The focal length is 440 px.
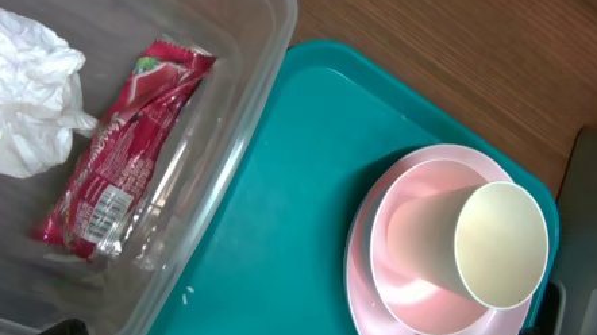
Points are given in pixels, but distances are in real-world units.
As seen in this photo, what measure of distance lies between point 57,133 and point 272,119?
0.131 m

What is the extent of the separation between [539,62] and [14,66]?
1.382 ft

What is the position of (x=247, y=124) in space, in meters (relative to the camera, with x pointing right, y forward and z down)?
(-0.022, 0.192, -0.018)

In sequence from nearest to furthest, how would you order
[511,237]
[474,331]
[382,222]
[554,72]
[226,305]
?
[511,237], [226,305], [382,222], [474,331], [554,72]

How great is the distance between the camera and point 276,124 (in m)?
0.303

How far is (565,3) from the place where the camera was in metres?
0.435

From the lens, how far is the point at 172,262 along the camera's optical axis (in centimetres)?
17.5

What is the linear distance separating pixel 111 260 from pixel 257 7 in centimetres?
16.0

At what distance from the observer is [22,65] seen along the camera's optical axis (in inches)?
8.45

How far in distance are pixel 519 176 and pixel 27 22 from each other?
1.219 ft

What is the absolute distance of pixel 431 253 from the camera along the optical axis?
0.265 meters

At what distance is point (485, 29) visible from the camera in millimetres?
391

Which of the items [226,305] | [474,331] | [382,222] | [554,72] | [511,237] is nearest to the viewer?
[511,237]

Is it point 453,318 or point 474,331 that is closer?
point 453,318

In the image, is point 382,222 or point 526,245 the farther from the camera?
point 382,222

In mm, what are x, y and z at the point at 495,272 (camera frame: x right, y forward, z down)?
(116, 253, 62)

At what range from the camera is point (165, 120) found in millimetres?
259

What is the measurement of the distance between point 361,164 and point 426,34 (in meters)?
0.125

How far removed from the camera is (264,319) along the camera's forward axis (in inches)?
11.49

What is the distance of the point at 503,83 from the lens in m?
0.396

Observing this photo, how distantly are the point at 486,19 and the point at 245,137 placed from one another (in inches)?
11.84

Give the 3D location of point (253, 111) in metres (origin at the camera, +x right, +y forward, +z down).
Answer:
(-0.020, 0.193, -0.024)
